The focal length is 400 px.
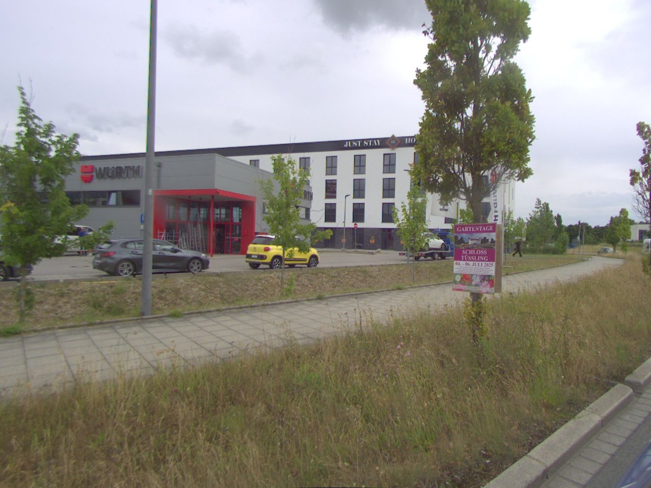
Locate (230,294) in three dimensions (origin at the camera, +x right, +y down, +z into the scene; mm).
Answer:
(-3548, 1818, 15364)

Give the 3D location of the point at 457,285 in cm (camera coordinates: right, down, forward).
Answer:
(174, 53, 531)

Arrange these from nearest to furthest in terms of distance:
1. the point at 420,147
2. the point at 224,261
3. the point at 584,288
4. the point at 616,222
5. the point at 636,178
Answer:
the point at 420,147 → the point at 584,288 → the point at 636,178 → the point at 224,261 → the point at 616,222

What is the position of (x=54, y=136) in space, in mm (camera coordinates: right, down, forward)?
(-6153, -2364, 9362)

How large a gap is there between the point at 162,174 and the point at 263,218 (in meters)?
18.5

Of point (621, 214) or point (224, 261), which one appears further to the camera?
point (621, 214)

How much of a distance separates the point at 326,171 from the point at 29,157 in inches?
1900

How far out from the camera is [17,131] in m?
8.53

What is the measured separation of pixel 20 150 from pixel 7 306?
16.6 ft

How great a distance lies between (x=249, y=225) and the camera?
3089cm

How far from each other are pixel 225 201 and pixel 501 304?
26.9m

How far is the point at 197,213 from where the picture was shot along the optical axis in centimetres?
3217

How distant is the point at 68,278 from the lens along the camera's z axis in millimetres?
13759

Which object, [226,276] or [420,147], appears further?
[226,276]

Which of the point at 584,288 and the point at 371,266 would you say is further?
the point at 371,266

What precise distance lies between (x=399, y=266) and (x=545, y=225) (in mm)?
31080

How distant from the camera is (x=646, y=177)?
534 inches

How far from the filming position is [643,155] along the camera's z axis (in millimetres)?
13994

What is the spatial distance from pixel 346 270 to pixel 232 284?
272 inches

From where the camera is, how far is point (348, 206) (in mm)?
54956

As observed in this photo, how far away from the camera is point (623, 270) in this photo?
48.0ft

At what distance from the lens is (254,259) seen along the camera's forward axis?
19.1m

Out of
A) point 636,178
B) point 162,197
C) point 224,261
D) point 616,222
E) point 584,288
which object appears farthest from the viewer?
point 616,222
